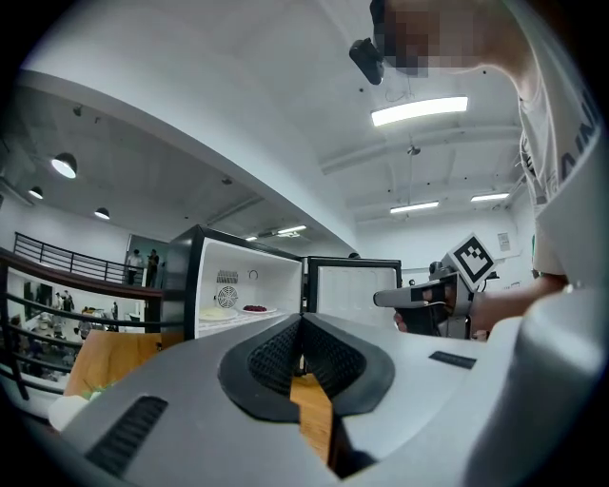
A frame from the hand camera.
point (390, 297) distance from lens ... 0.2 meters.
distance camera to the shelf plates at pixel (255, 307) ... 0.5 meters.
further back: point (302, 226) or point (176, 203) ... Point (302, 226).
